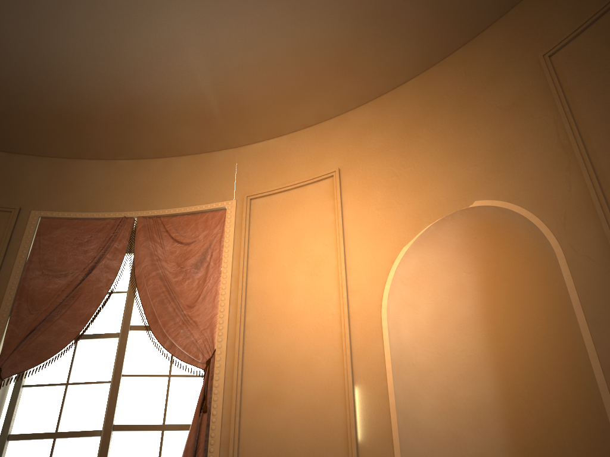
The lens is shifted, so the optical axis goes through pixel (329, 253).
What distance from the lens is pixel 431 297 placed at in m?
2.99

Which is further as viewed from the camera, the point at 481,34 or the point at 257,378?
the point at 481,34

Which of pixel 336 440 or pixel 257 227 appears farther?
pixel 257 227

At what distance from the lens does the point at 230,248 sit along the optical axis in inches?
136

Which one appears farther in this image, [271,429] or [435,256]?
[435,256]

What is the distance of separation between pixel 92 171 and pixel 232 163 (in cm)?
106

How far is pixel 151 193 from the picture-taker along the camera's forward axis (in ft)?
12.5

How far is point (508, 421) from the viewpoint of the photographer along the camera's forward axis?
2.63 metres

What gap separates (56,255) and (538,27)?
3246mm

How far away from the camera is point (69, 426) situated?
10.3ft

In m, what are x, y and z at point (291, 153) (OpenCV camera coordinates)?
(-0.27, -0.70, 3.71)

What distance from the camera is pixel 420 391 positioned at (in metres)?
2.70

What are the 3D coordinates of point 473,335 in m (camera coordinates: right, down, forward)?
(0.79, 0.45, 2.91)

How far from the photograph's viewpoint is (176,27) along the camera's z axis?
3.06 metres

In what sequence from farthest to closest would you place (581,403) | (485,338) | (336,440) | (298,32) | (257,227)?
1. (257,227)
2. (298,32)
3. (485,338)
4. (336,440)
5. (581,403)

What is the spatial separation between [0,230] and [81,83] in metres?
1.13

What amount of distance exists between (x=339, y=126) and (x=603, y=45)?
1687mm

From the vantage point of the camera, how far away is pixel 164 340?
3213 mm

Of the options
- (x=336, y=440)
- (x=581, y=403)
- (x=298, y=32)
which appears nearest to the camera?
(x=581, y=403)

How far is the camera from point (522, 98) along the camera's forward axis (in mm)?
2761

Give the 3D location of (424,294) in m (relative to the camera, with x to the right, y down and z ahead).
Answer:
(0.54, 0.24, 2.98)

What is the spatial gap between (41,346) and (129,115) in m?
1.61

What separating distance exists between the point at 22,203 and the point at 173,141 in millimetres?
1119
